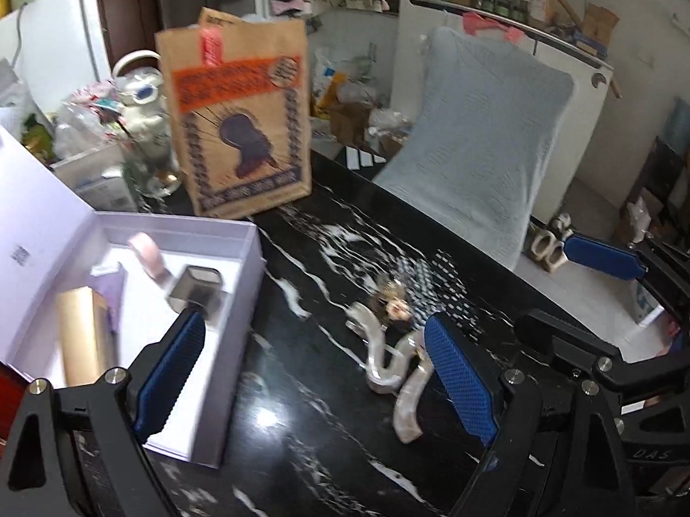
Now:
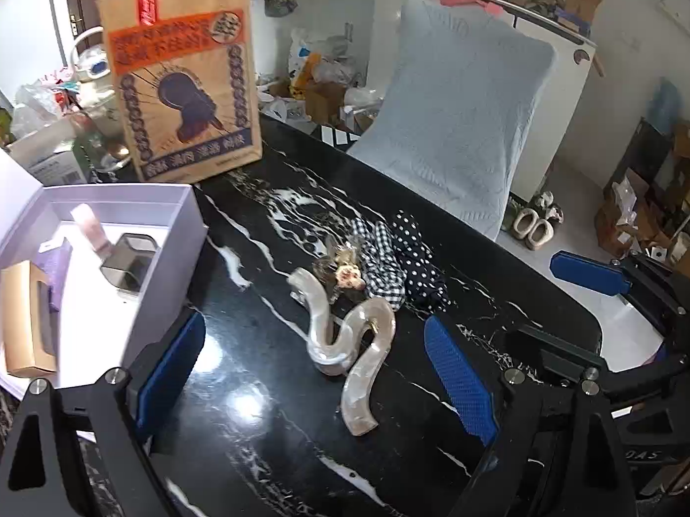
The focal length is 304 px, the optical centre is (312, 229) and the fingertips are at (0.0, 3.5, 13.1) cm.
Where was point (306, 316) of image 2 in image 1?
[361, 343]
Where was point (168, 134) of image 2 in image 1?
[226, 170]
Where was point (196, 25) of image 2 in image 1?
[257, 69]
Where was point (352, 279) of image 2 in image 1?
[402, 313]
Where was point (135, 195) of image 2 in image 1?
[196, 228]
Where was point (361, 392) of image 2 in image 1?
[410, 407]
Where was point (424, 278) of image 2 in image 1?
[459, 311]
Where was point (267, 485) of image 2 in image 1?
[326, 487]
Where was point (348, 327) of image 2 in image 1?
[400, 354]
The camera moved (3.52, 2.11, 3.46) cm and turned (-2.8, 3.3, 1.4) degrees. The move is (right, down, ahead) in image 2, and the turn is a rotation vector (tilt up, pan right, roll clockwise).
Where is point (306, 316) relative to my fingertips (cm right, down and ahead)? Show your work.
Same point in image 1: (361, 343)
Lens distortion: too large to triangulate
Estimated depth ~ 23.4 cm
Right of the camera ~ -0.4 cm
Down from the camera ~ 6.9 cm
Offset = (right, down, depth) - fingertips = (-0.4, 6.9, 23.4) - (0.0, 3.5, 13.1) = (-0.4, 3.4, 10.3) cm
Between the fingers? no
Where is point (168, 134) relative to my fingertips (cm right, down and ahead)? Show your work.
Same point in image 1: (226, 170)
Lens distortion: too large to triangulate
Estimated depth ~ 28.3 cm
Right of the camera ~ -15.1 cm
Down from the camera ~ -10.0 cm
Offset = (right, down, depth) - fingertips = (-15.1, -10.0, 28.3) - (0.0, 3.5, 13.1) = (-15.1, -13.5, 15.2) cm
Between the fingers? no
